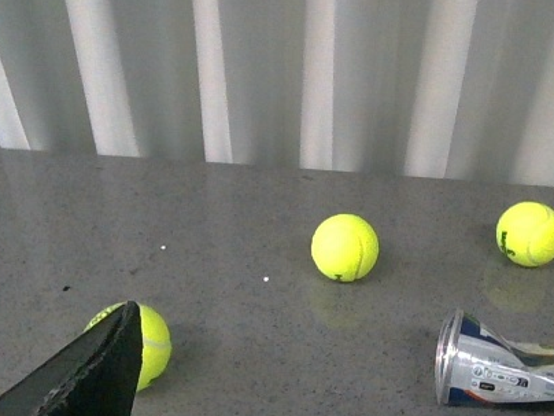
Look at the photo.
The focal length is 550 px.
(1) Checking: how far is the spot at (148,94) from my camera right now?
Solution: about 29.7 inches
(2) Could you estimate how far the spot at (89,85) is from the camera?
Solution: about 29.4 inches
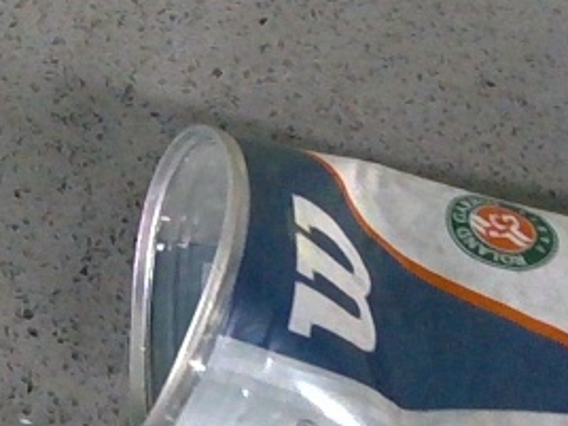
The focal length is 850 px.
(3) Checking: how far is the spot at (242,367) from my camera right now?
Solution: about 6.9 inches
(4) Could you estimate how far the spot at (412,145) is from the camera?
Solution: about 11.3 inches
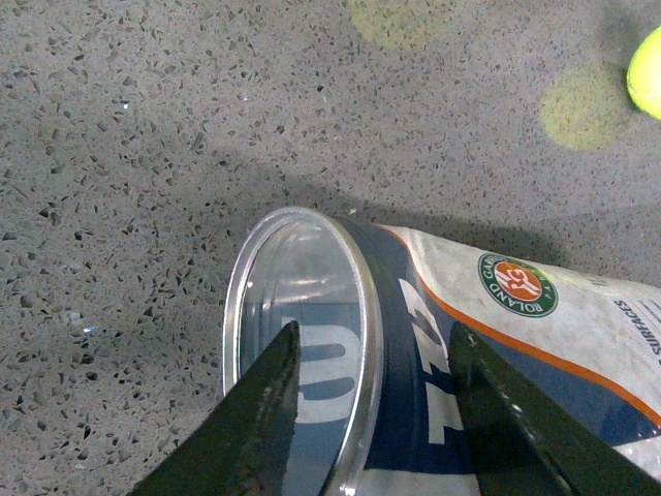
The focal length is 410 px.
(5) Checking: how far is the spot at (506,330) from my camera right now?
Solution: about 4.7 inches
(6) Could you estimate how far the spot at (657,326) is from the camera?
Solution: about 5.8 inches
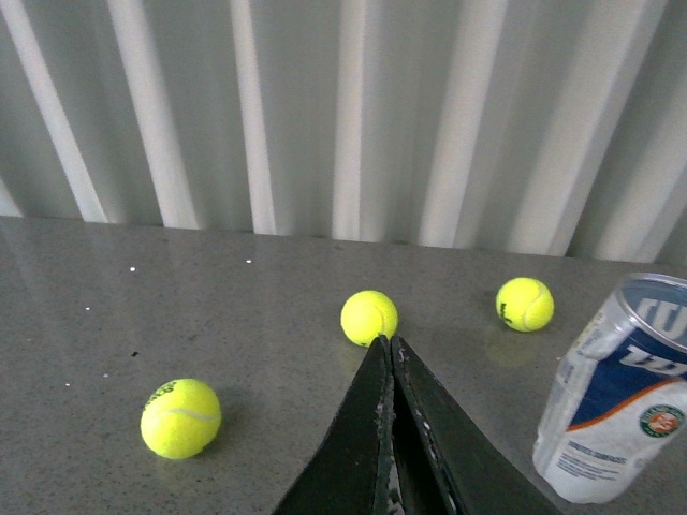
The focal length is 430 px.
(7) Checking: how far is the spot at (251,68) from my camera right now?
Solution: about 22.3 inches
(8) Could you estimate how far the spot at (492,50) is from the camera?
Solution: about 21.3 inches
